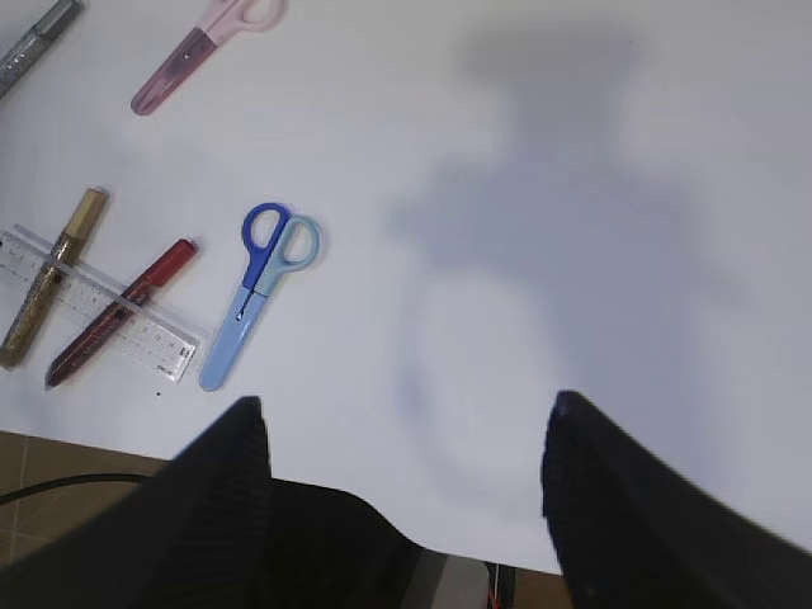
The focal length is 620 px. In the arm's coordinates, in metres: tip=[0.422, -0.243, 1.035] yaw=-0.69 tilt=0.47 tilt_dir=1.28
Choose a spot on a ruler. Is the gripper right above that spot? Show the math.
Ruler: at (150, 339)
Going straight down, the gripper lands at: (475, 324)
Offset right in the image: about -0.206 m
Offset up in the image: about -0.011 m
Image right, in the arm's axes = (cos(yaw), sin(yaw)) = (cos(-0.69), sin(-0.69)) = (0.771, -0.637)
Image up, in the arm's axes = (-sin(yaw), cos(yaw)) = (0.637, 0.771)
Move = offset right * image right + offset up * image up = -0.206 * (0.771, -0.637) + (-0.011) * (0.637, 0.771) = (-0.166, 0.123) m
Goal = tip + move = (0.422, -0.243) + (-0.166, 0.123) = (0.256, -0.120) m
Distance to move = sqrt((-0.166)^2 + 0.123^2) = 0.207 m
Lined up (within 0.02 m)? 0.207 >= 0.02, so no
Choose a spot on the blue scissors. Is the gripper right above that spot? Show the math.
Blue scissors: at (269, 265)
Going straight down, the gripper lands at: (475, 324)
Offset right in the image: about -0.125 m
Offset up in the image: about 0.035 m
Image right, in the arm's axes = (cos(yaw), sin(yaw)) = (cos(-0.69), sin(-0.69)) = (0.771, -0.637)
Image up, in the arm's axes = (-sin(yaw), cos(yaw)) = (0.637, 0.771)
Move = offset right * image right + offset up * image up = -0.125 * (0.771, -0.637) + 0.035 * (0.637, 0.771) = (-0.074, 0.107) m
Goal = tip + move = (0.422, -0.243) + (-0.074, 0.107) = (0.348, -0.136) m
Distance to move = sqrt((-0.074)^2 + 0.107^2) = 0.130 m
Lined up (within 0.02 m)? 0.130 >= 0.02, so no
